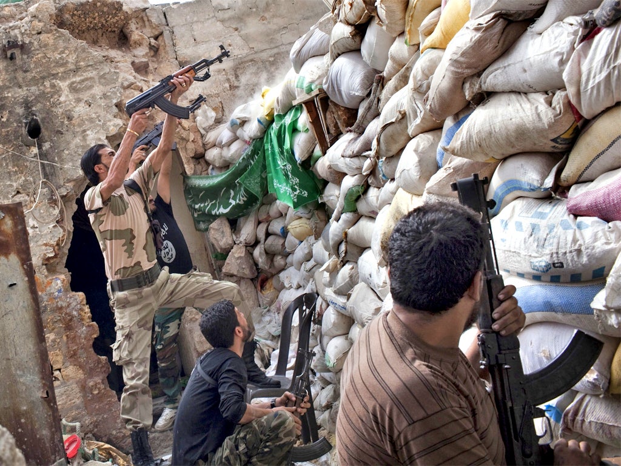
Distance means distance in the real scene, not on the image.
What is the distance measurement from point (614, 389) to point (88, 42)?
17.3 feet

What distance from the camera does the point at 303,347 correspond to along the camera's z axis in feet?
11.6

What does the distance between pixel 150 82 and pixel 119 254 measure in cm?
241

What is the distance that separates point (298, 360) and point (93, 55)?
3.21 m

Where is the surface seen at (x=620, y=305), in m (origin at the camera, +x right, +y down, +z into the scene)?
(0.64, 0.15, 1.27)

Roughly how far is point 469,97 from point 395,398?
113cm

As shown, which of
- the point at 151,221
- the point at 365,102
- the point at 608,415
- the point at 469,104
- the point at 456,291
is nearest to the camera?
the point at 456,291

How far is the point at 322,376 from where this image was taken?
13.5 feet

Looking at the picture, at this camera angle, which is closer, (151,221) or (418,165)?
(418,165)

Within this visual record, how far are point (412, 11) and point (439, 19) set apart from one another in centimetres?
21

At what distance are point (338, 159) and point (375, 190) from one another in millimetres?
344

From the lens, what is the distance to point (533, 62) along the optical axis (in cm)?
161

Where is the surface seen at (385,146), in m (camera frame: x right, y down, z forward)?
(0.32, -0.37, 2.59)

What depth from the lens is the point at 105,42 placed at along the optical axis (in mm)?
5539

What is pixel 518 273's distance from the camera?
64.8 inches

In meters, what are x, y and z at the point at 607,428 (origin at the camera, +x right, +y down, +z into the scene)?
(0.70, 0.46, 1.43)

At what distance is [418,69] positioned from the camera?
2156mm

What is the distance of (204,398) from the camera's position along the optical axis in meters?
2.36

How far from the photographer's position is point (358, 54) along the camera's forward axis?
3.11 m

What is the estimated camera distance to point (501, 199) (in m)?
1.83

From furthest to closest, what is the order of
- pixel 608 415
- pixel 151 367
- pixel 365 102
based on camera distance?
pixel 151 367, pixel 365 102, pixel 608 415

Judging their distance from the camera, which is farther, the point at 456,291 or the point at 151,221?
the point at 151,221
